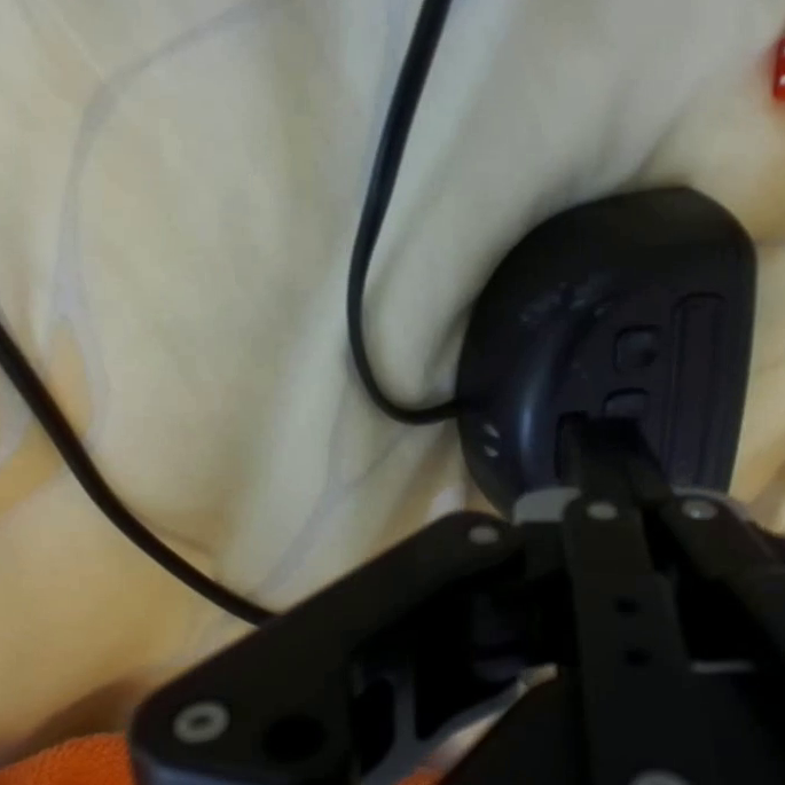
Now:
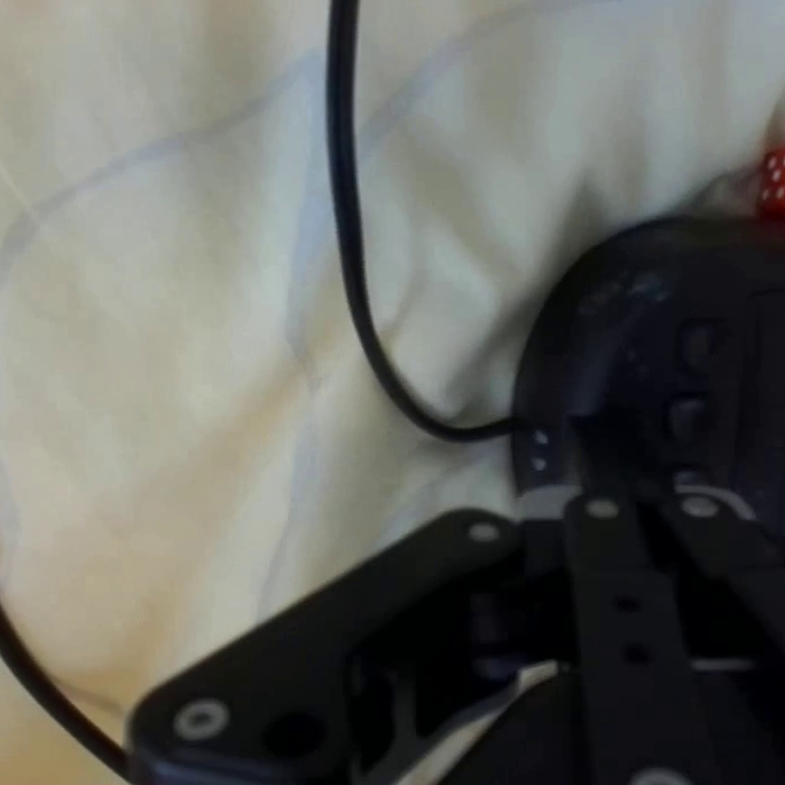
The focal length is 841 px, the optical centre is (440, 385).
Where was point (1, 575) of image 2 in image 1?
[99, 434]
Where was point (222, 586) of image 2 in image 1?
[302, 434]
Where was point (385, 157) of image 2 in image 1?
[452, 23]
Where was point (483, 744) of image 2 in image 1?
on the gripper
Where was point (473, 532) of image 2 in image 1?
on the gripper
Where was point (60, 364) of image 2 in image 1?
[143, 236]
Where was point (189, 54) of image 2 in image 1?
out of view
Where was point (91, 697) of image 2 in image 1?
[186, 535]
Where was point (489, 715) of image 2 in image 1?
on the gripper
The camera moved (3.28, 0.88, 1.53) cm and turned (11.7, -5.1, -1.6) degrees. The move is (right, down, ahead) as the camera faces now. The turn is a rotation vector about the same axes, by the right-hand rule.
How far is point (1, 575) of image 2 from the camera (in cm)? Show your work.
Same point in image 1: (99, 434)
Lens distortion: small
Corrected for the turn = (99, 434) rotated by (-11.7, 5.1, 1.6) degrees = (171, 598)
Shift in x = 171 - 1 = 170 px
Pixels from centre = 171 - 440 = -269 px
Depth = (focal length × move right - pixels from centre × move ahead) / shift = (841 × 3.28 - (-269) × 1.53) / 170 = (2758.48 - (-411.57)) / 170 = 3170.05 / 170 = 18.6 cm
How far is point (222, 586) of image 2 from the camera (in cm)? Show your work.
Same point in image 1: (302, 434)
Lens distortion: small
Corrected for the turn = (302, 434) rotated by (-11.7, 5.1, 1.6) degrees = (371, 606)
Shift in x = 371 - 222 = 149 px
Pixels from centre = 371 - 440 = -69 px
Depth = (focal length × move right - pixels from centre × move ahead) / shift = (841 × 3.28 - (-69) × 1.53) / 149 = (2758.48 - (-105.57)) / 149 = 2864.05 / 149 = 19.2 cm
